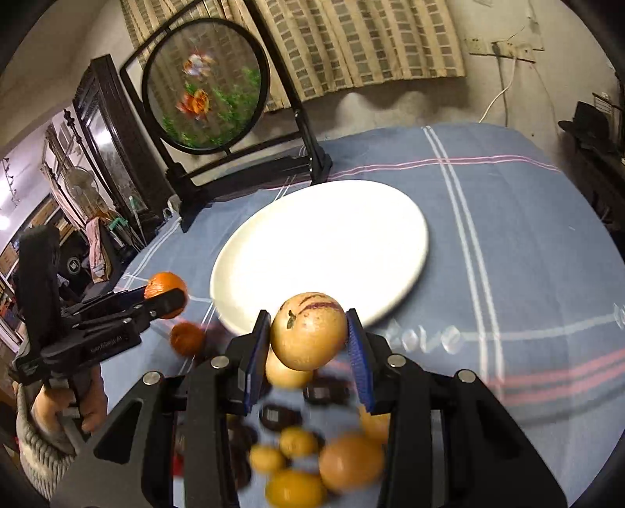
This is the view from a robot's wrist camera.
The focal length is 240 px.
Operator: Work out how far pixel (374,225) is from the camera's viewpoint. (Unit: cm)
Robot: ~28.3 centimeters.
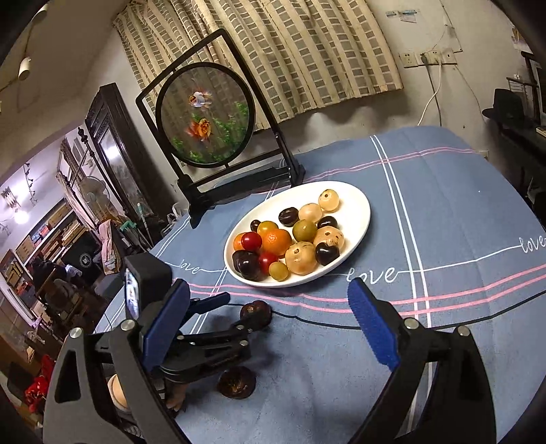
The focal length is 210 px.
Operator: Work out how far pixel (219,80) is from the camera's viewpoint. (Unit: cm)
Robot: ~41.0 centimeters.
